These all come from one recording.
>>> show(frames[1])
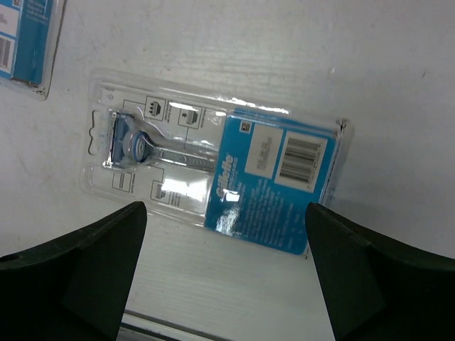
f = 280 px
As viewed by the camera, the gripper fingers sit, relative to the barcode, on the left.
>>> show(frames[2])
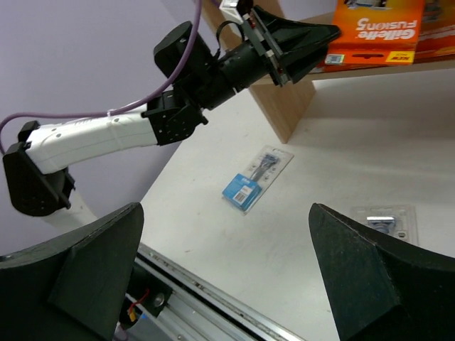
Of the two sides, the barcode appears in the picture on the right.
